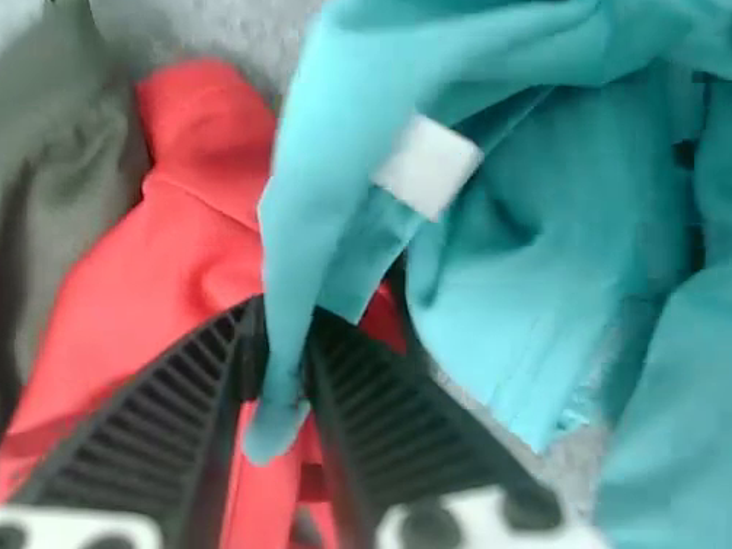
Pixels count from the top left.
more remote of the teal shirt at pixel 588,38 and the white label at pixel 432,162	the teal shirt
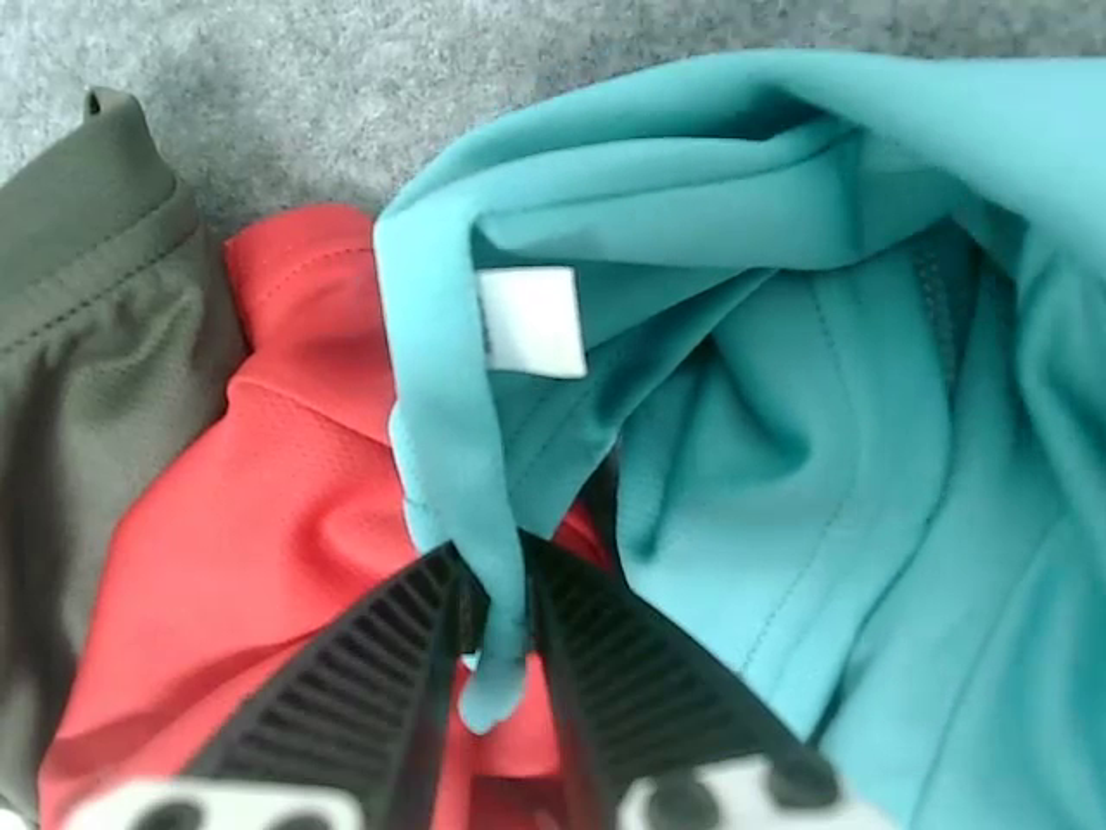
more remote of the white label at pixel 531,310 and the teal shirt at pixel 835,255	the teal shirt
